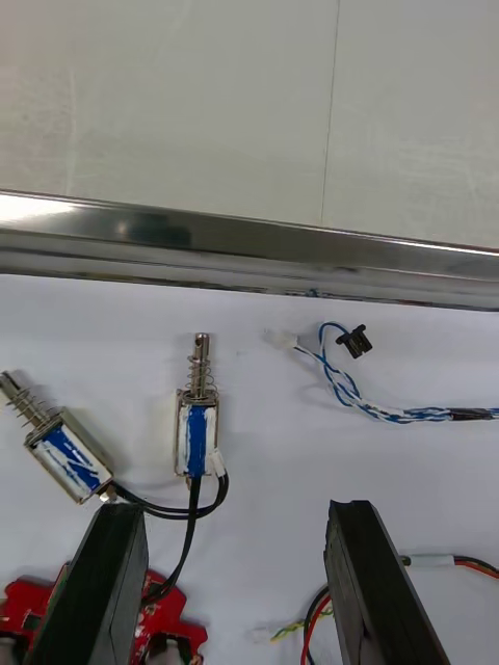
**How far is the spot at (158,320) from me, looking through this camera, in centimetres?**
15.5 centimetres

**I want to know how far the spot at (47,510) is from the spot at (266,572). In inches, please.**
3.9 inches

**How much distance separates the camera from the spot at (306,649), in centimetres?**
18.6 centimetres

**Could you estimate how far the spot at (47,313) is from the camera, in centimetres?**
14.6 centimetres

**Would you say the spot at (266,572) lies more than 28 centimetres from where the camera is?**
no

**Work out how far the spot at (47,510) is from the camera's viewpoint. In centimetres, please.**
15.6 centimetres

